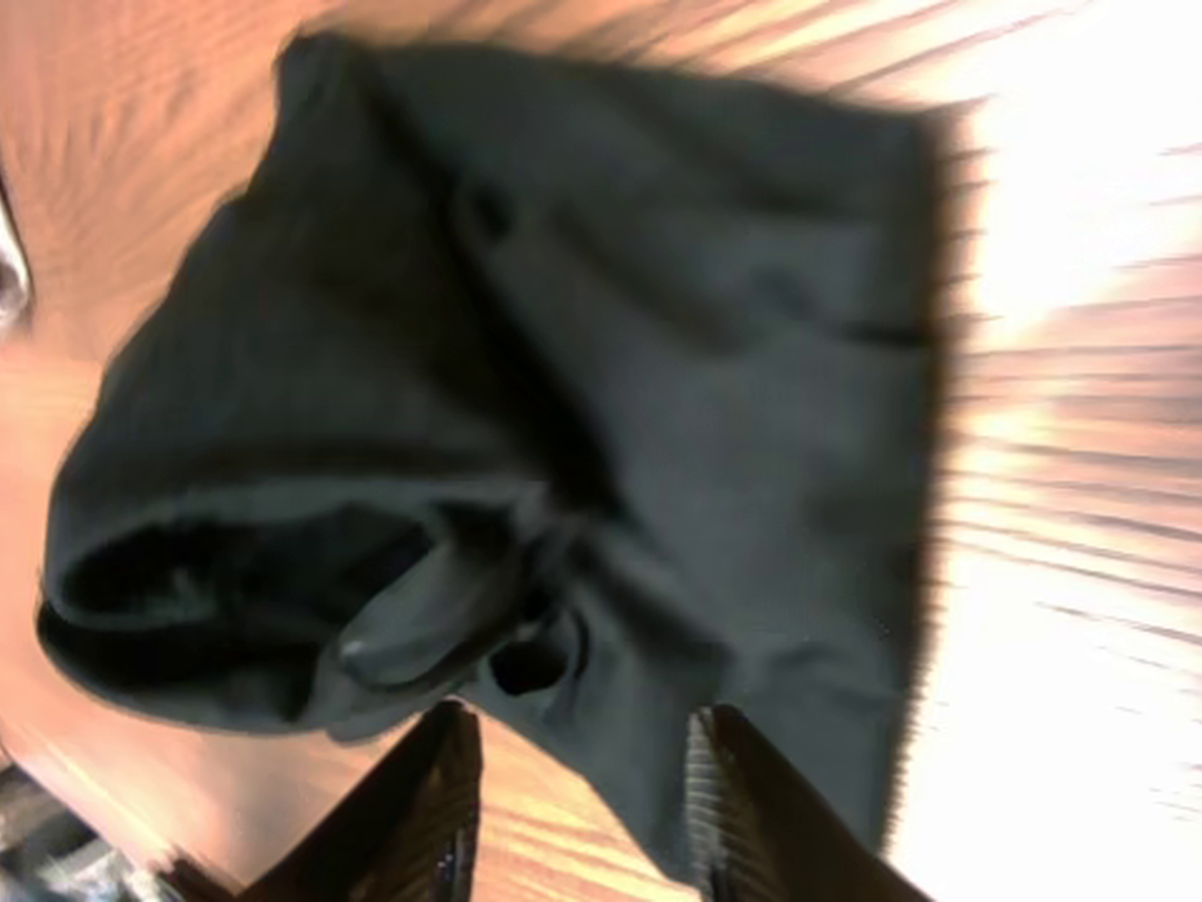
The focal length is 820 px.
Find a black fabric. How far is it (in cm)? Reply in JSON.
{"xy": [497, 462], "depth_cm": 16.7}
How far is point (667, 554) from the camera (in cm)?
20.5
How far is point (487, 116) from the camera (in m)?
0.210
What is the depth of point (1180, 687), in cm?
16.7
